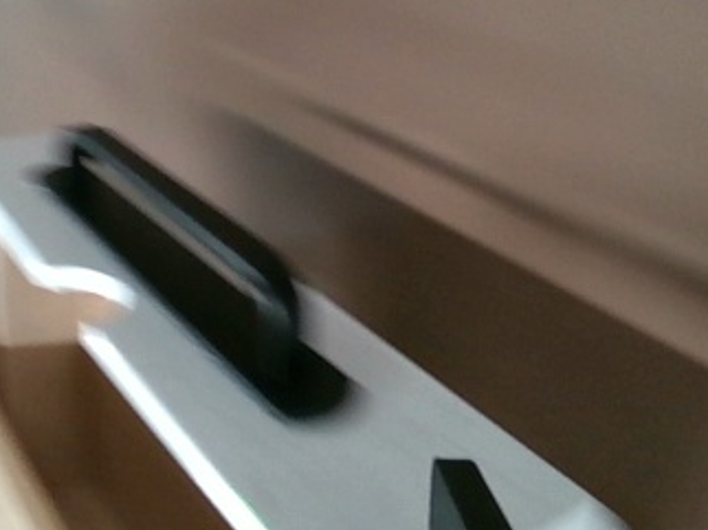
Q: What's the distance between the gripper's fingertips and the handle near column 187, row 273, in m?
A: 0.155
